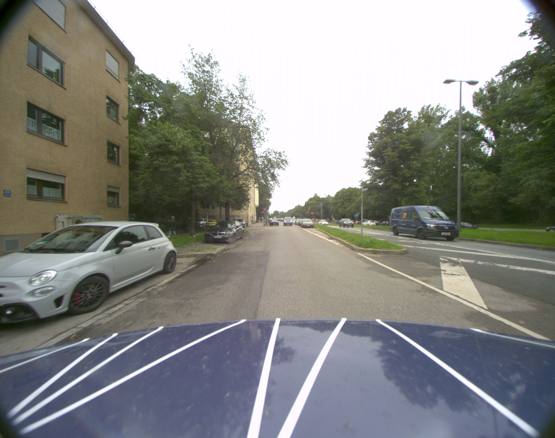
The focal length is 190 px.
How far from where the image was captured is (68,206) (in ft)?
31.7

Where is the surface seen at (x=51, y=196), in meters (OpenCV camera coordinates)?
(-10.58, -1.17, 9.06)

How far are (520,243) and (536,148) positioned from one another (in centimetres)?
875

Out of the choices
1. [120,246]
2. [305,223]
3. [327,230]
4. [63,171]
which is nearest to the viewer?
[120,246]

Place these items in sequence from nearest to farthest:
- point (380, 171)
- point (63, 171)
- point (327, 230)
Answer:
point (63, 171), point (327, 230), point (380, 171)

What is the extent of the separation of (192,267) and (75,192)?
8.50 m

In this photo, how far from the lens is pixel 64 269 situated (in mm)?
3067

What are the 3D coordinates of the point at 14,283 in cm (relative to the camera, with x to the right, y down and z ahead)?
(-371, 87, 274)

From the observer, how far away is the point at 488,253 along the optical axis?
8.24 metres

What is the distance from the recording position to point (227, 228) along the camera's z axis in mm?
15097

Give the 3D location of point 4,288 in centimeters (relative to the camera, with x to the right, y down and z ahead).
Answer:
(-376, 93, 267)

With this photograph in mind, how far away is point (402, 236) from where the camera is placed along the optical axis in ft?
53.1

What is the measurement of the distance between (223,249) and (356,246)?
661 cm

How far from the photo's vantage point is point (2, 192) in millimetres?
7269

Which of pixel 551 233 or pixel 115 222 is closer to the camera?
pixel 551 233

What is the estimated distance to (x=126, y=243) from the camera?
463 cm

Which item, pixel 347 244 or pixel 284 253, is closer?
pixel 284 253

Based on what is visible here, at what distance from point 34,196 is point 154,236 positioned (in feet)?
26.4

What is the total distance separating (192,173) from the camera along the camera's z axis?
393 inches

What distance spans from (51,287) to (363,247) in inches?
348

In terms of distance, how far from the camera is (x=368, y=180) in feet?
99.6

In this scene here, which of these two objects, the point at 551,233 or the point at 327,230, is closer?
the point at 551,233

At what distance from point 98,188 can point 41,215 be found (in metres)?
3.34
